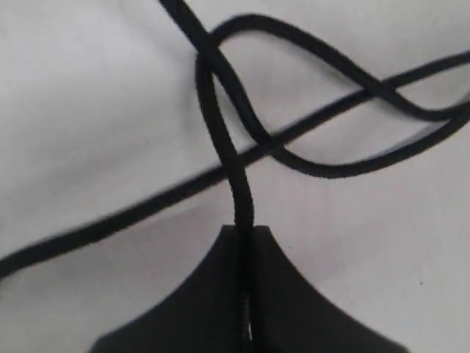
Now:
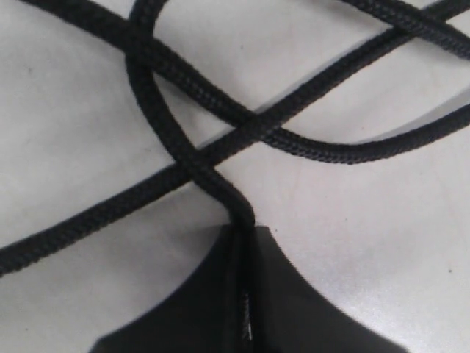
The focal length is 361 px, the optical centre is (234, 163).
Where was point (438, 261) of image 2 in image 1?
[391, 273]
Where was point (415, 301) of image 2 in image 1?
[377, 305]
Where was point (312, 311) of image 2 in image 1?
on the gripper
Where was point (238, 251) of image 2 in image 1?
on the gripper
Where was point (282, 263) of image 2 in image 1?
on the gripper
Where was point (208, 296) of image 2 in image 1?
on the gripper
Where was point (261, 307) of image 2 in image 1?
on the gripper
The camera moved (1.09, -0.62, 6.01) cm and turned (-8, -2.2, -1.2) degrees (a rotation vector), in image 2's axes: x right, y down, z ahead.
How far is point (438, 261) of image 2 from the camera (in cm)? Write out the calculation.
In image 1: (391, 273)
Lens distortion: small
With the camera's turn undone = (391, 273) rotated by (8, 2.2, 1.2) degrees = (401, 225)
Disparity in x = 401 − 438 = -37 px
Pixels from centre = 401 − 234 = 167 px
Depth = (focal length × move right − pixels from centre × move ahead) / disparity = (361 × 1.09 − 167 × 6.01) / (-37) = (393.49 − 1003.67) / (-37) = -610.18 / (-37) = 16.5 cm
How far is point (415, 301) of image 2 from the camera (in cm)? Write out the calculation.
In image 1: (377, 305)
Lens distortion: small
With the camera's turn undone = (377, 305) rotated by (8, 2.2, 1.2) degrees = (384, 254)
Disparity in y = 254 − 301 = -47 px
Pixels from centre = 254 − 163 = 91 px
Depth = (focal length × move down − pixels from centre × move ahead) / disparity = (361 × (-0.62) − 91 × 6.01) / (-47) = (-223.82 − 546.91) / (-47) = -770.73 / (-47) = 16.4 cm
